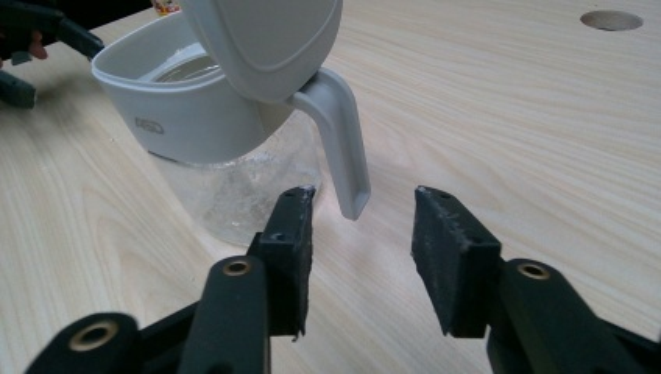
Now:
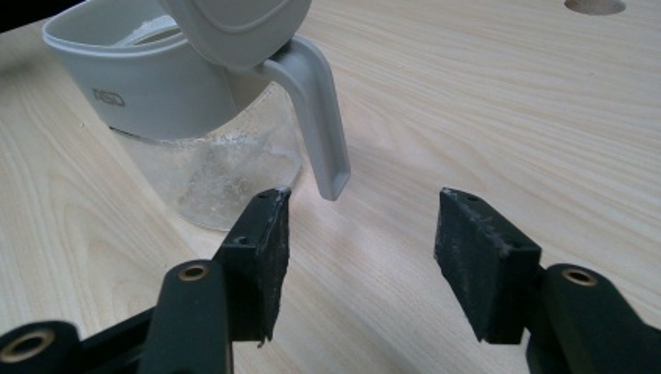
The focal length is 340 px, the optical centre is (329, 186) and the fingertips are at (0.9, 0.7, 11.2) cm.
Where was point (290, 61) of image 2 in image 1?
[317, 91]
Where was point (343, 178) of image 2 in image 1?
[364, 198]
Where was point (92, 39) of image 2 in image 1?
[134, 71]
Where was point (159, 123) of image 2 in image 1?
[194, 149]
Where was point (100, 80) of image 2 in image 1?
[143, 110]
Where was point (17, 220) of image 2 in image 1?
[55, 232]
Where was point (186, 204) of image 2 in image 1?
[212, 221]
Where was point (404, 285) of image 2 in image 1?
[422, 303]
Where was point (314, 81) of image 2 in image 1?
[338, 110]
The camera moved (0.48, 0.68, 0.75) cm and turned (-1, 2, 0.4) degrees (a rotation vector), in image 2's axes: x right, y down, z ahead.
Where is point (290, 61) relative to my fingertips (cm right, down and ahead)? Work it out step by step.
In image 1: (317, 91)
Lens distortion: small
Corrected for the turn = (317, 91) rotated by (1, -2, -0.4) degrees = (304, 85)
Disparity in y = 85 - 61 = 24 px
Pixels from centre = 85 - 186 = -101 px
Depth = (focal length × move down - pixels from centre × move ahead) / disparity = (340 × 0.68 - (-101) × 0.75) / 24 = (231.2 - (-75.75)) / 24 = 306.95 / 24 = 12.8 cm
Right of the camera = (x - centre x) × depth / focal length = (290 - 329) × 12.8 / 340 = -1.5 cm
Down from the camera = (y - centre y) × depth / focal length = (61 - 186) × 12.8 / 340 = -4.7 cm
From the fingertips = (right, down, depth) - fingertips = (-1.5, -4.7, 12.8) - (0.9, 0.7, 11.2) = (-2.4, -5.4, 1.6) cm
Between the fingers? no
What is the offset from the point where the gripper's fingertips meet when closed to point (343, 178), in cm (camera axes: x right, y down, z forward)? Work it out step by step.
In image 1: (364, 198)
Lens distortion: small
Corrected for the turn = (364, 198) rotated by (1, -2, -0.4) degrees = (352, 192)
Disparity in y = 192 - 178 = 14 px
Pixels from centre = 192 - 186 = 6 px
Depth = (focal length × move down - pixels from centre × move ahead) / disparity = (340 × 0.68 - 6 × 0.75) / 14 = (231.2 - 4.5) / 14 = 226.7 / 14 = 16.2 cm
Right of the camera = (x - centre x) × depth / focal length = (343 - 329) × 16.2 / 340 = 0.7 cm
Down from the camera = (y - centre y) × depth / focal length = (178 - 186) × 16.2 / 340 = -0.4 cm
From the fingertips = (right, down, depth) - fingertips = (0.7, -0.4, 16.2) - (0.9, 0.7, 11.2) = (-0.2, -1.1, 5.0) cm
Between the fingers? no
